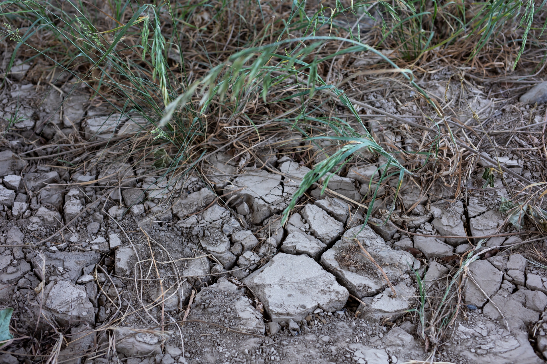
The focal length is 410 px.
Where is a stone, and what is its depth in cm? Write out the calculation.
Location: (295, 287)
Endpoints: (243, 280), (347, 296)
Span in the image = √((347 − 243)² + (296 − 280)²) = 105 px
True span ≈ 12.4 cm
Depth = focal length × true span / span in the image = 410 × 12.4 / 105 = 48.4 cm
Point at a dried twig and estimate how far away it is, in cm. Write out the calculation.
Location: (378, 267)
Endpoints: (355, 238), (396, 295)
Span in the image = √((396 − 355)² + (295 − 238)²) = 70 px
True span ≈ 8.3 cm
Depth = focal length × true span / span in the image = 410 × 8.3 / 70 = 48.6 cm
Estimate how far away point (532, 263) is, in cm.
49.4
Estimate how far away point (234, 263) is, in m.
0.528
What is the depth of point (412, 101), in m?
0.647
